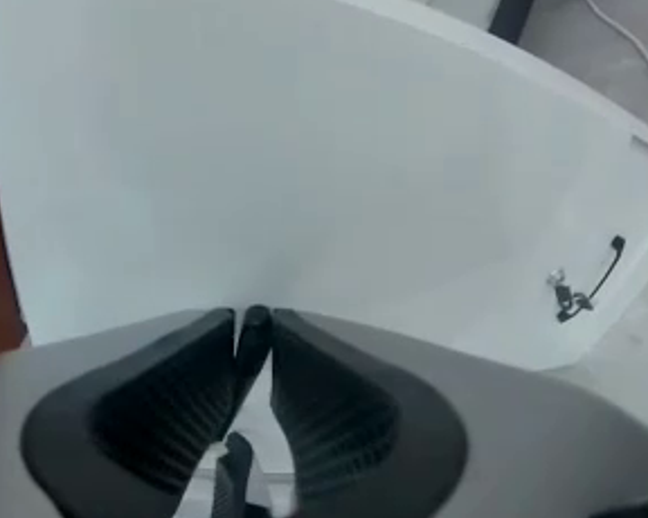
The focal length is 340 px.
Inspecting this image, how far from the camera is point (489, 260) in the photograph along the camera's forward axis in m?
0.272

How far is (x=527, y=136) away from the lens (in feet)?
0.656

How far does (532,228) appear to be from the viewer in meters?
0.262

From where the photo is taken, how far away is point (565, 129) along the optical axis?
20.5cm

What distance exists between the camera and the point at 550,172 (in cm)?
22.7

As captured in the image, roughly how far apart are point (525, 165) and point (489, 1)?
0.573 metres

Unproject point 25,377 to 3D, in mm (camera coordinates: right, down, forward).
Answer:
(-55, 28, 53)

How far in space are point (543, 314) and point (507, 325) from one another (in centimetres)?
5.2

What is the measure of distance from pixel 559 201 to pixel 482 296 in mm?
101

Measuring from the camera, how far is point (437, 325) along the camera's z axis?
316 mm

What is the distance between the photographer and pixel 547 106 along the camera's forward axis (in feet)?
0.619

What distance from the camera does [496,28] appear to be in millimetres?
574

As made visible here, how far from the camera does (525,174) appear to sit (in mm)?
221

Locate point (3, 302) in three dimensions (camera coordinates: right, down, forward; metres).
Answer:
(-0.246, 0.055, 0.208)

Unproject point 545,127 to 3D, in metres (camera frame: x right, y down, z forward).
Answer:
(0.149, -0.076, 0.199)
